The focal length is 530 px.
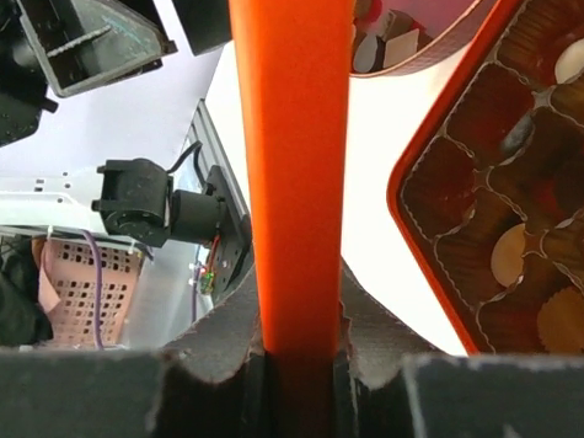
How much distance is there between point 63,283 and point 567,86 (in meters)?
0.937

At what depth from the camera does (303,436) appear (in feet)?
0.278

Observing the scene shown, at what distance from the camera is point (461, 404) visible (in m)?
0.032

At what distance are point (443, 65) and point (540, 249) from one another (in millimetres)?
184

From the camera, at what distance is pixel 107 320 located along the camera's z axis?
106.4 centimetres

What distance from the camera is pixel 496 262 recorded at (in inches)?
9.92

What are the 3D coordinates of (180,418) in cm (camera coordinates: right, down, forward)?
(-0.7, 1.2, 3.3)

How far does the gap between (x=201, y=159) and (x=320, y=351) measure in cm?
76.7

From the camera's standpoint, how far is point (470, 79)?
0.844 feet

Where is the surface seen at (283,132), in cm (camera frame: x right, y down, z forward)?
(-0.1, -0.9, 5.6)

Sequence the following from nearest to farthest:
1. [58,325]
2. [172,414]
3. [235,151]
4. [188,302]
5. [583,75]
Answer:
[172,414] < [583,75] < [235,151] < [188,302] < [58,325]

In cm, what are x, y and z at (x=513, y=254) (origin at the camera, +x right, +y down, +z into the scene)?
(10.4, 1.6, 24.6)

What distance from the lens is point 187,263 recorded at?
78.2cm

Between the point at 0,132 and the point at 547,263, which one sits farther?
the point at 0,132

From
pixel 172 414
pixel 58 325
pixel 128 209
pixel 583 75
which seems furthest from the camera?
pixel 58 325

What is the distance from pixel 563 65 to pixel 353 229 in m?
0.208

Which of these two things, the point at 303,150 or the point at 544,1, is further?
the point at 544,1

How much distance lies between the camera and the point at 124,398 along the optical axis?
0.109ft

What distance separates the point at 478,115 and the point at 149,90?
717 mm

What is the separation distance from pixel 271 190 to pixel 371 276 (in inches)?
12.99

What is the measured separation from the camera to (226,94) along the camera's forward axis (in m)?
0.772

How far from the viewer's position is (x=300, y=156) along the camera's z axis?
0.191ft

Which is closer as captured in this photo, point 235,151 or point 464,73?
point 464,73
